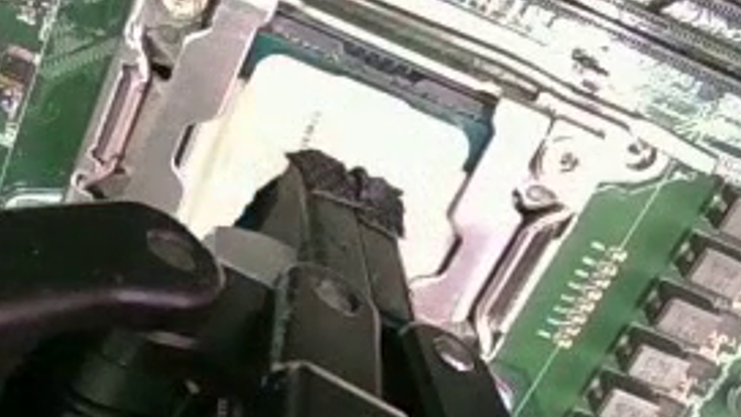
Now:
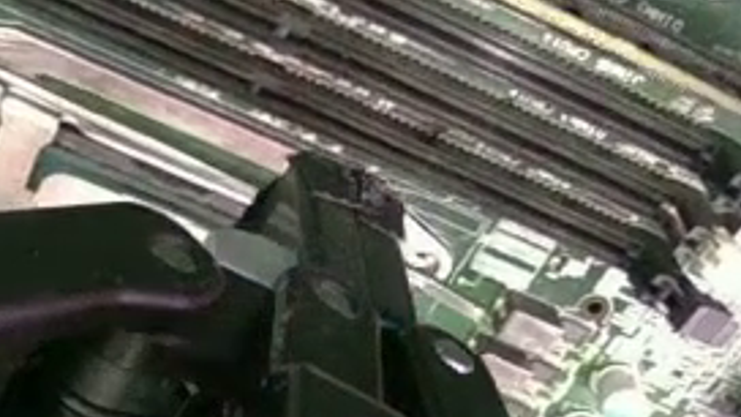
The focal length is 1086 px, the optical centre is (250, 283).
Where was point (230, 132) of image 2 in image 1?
[444, 12]
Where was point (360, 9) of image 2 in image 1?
out of view
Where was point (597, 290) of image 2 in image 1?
out of view
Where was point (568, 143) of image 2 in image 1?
out of view
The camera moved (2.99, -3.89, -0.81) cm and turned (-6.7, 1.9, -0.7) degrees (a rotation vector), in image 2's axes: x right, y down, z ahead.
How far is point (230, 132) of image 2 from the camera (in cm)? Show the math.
In image 1: (444, 12)
Lens distortion: small
Corrected for the turn = (444, 12) rotated by (6.7, -1.9, 0.7) degrees = (418, -123)
Disparity in y = -123 - 132 = -255 px
Pixels from centre = -123 - 283 = -406 px
Depth = (focal length * move down - pixels from centre * move ahead) / disparity = (1086 * (-3.89) - (-406) * (-0.81)) / (-255) = (-4224.54 - 328.86) / (-255) = -4553.4 / (-255) = 17.9 cm
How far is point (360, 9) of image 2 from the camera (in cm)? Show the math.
In image 1: out of view, so can't triangulate
Depth by eye ≈ 16.3 cm
